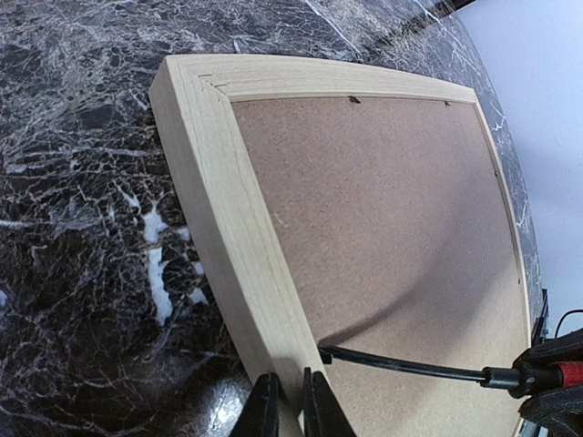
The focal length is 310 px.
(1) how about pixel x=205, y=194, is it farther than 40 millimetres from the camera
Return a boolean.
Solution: true
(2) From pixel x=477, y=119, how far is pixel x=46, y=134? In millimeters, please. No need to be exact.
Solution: 388
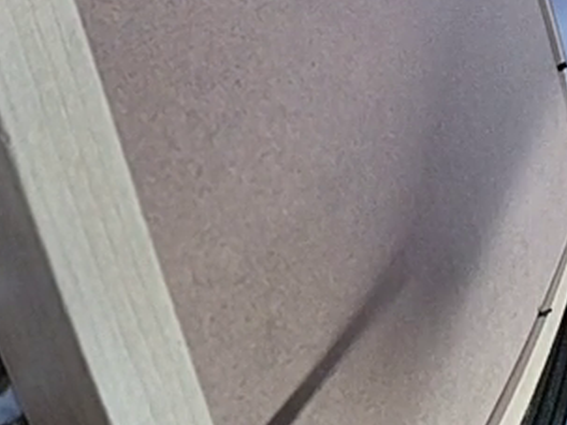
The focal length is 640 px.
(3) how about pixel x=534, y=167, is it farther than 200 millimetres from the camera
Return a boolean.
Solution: true
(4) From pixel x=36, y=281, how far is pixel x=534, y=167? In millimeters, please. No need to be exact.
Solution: 306
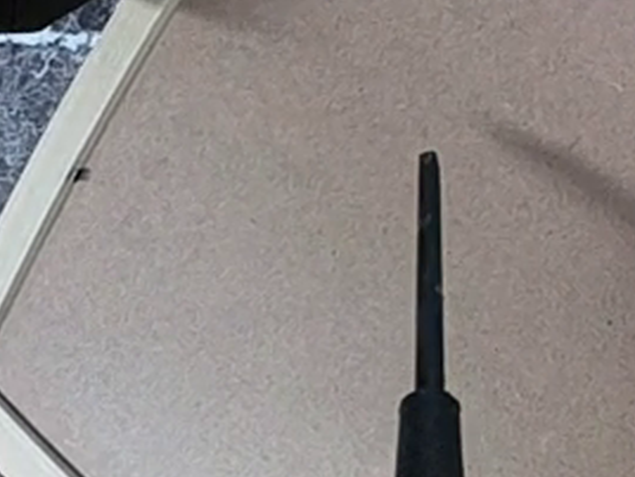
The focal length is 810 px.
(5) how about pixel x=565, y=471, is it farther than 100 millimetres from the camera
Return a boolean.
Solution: true
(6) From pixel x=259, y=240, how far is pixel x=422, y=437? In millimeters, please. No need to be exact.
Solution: 120
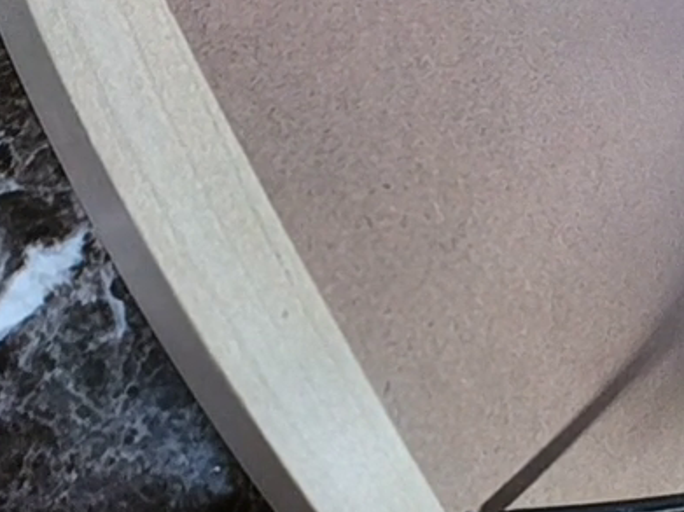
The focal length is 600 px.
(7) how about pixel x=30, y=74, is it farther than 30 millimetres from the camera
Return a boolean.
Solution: true
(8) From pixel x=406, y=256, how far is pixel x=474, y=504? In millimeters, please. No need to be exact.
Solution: 49
